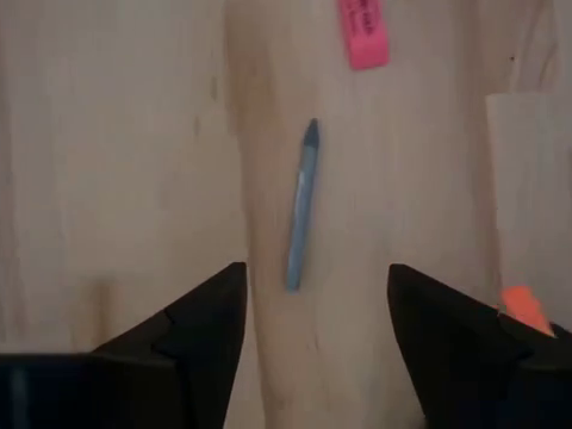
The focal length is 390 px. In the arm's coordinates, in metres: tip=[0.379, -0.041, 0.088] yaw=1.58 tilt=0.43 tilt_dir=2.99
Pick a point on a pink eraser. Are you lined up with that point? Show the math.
Pink eraser: pixel (360, 33)
Spot straight below the gripper: (296, 268)
Offset right in the image ≈ 0.035 m
Offset up in the image ≈ 0.126 m
Image right, in the arm's axes = (cos(yaw), sin(yaw)) = (cos(1.58), sin(1.58)) = (-0.009, 1.000)
Image up, in the arm's axes = (-sin(yaw), cos(yaw)) = (-1.000, -0.009)
Move = offset right × image right + offset up × image up = 0.035 × (-0.009, 1.000) + 0.126 × (-1.000, -0.009) = (-0.126, 0.034) m
New position = tip + move = (0.379, -0.041) + (-0.126, 0.034) = (0.253, -0.007) m
Length of the move = √((-0.126)² + 0.034²) = 0.131 m
Lined up (within 0.02 m)? 0.131 ≥ 0.02, so no
